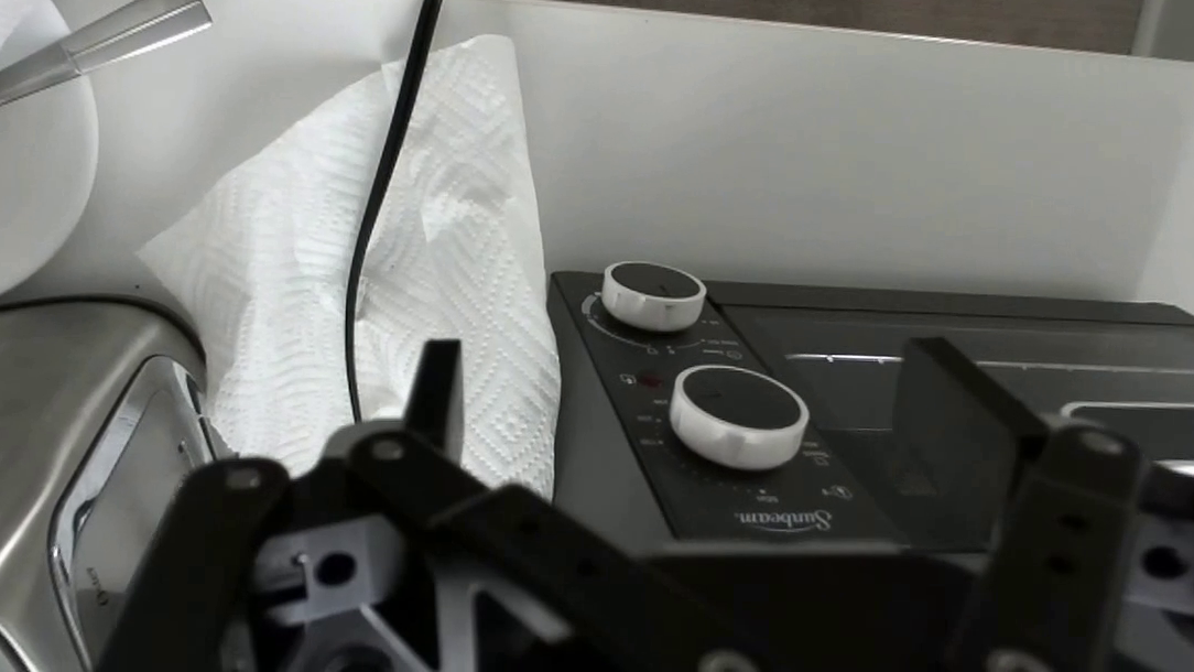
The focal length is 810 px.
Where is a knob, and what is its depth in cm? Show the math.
Location: (739, 416)
Edge pixels: (670, 400), (802, 435)
Size in the image = sqrt((802 - 670)^2 + (435 - 400)^2) = 137 px
True size ≈ 4.1 cm
Depth = focal length * true size / size in the image = 810 * 4.1 / 137 = 24.2 cm
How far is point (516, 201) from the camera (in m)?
0.329
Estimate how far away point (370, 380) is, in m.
0.397
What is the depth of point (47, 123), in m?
0.325
